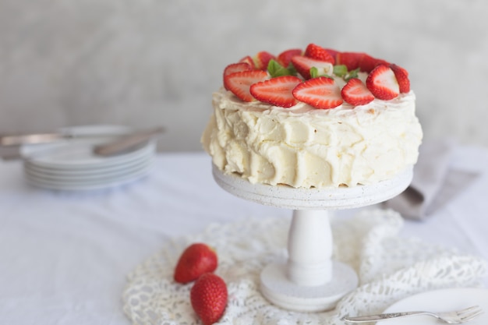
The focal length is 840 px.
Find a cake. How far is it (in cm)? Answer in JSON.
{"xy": [313, 120], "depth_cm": 73.3}
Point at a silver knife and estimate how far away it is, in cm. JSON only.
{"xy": [126, 142], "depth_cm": 113.4}
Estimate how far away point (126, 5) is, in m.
1.481
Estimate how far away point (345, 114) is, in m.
0.740
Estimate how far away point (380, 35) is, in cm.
149.8
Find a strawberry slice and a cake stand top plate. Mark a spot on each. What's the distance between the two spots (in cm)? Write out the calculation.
Strawberry slice: at (319, 93), depth: about 74.4 cm
Cake stand top plate: at (313, 194), depth: about 74.4 cm
Difference across the image: about 9.0 cm
Depth difference = 74.4 - 74.4 = 0.0 cm
Total distance = sqrt(difference across the image^2 + depth difference^2) = sqrt(9.0^2 + 0.0^2) = 9.0 cm
